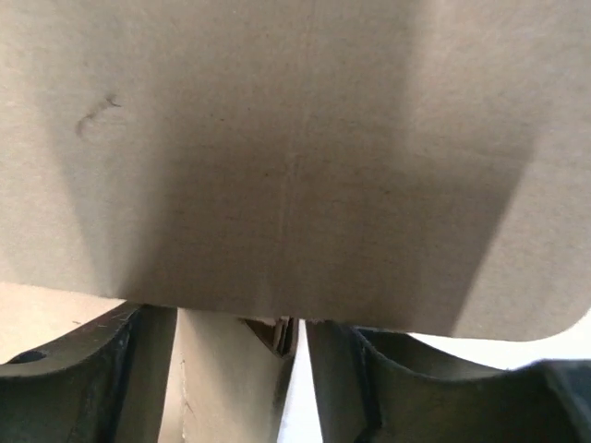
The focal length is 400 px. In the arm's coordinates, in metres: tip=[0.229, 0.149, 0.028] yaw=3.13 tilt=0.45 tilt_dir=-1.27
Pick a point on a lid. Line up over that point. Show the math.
Lid: pixel (247, 138)
Spot straight below the gripper: (240, 279)
Offset right in the picture ≈ 0.010 m
Offset up in the picture ≈ 0.064 m
Picture right, in the arm's axes = (cos(yaw), sin(yaw)) = (cos(3.13), sin(3.13)) = (-1.000, 0.012)
Picture up, in the arm's axes = (-sin(yaw), cos(yaw)) = (-0.012, -1.000)
Move = offset right * picture right + offset up * picture up = 0.010 * (-1.000, 0.012) + 0.064 * (-0.012, -1.000) = (-0.011, -0.064) m
Goal = tip + move = (0.229, 0.149) + (-0.011, -0.064) = (0.218, 0.085) m
Length of the move = sqrt((-0.011)^2 + (-0.064)^2) = 0.065 m
Lined up before moving (within 0.02 m)? 0.065 >= 0.02, so no
